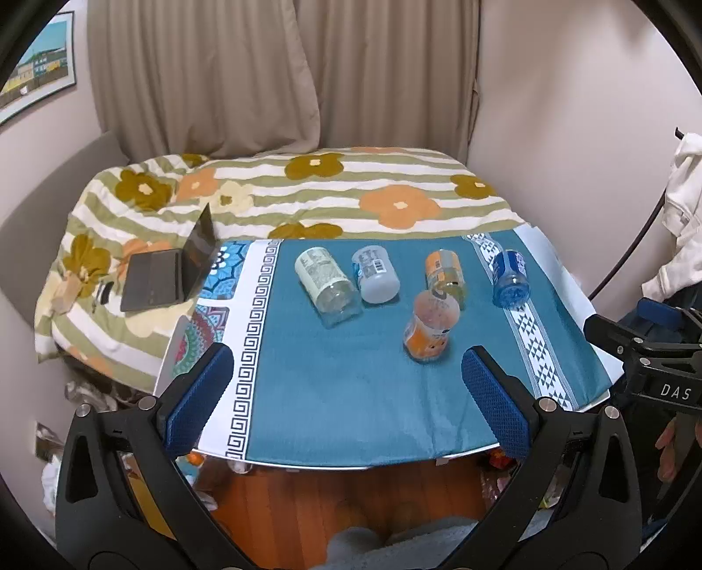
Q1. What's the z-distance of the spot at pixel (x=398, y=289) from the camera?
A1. Roughly 404 mm.

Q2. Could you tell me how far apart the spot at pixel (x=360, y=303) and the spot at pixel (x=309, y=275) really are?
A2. Roughly 93 mm.

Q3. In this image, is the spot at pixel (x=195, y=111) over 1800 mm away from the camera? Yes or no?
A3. No.

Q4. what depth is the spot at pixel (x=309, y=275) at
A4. Roughly 390 mm.

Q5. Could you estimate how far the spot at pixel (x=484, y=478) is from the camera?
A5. Roughly 716 mm.

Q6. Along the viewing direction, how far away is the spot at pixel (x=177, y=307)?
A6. Roughly 637 mm.

